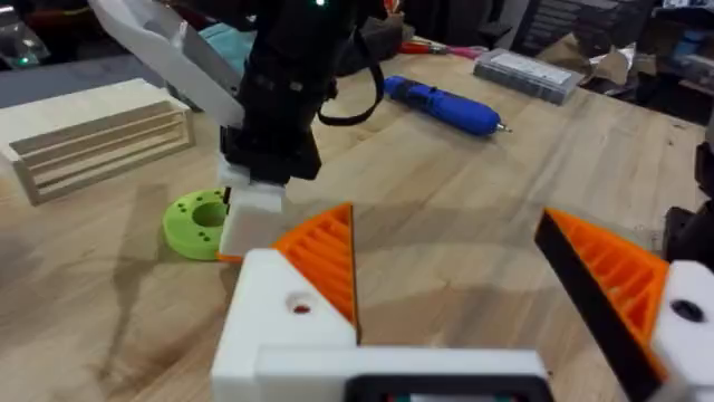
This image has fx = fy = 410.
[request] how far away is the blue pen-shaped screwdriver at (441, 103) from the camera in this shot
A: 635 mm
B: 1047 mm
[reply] A: 635 mm
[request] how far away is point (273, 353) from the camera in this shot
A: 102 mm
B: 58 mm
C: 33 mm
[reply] A: 102 mm
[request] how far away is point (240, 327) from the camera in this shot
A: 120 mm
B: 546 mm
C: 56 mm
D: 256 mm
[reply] A: 120 mm
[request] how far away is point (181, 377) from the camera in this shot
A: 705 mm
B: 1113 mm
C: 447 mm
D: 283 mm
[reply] D: 283 mm
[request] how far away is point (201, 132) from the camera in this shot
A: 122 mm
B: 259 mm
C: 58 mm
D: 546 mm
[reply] D: 546 mm
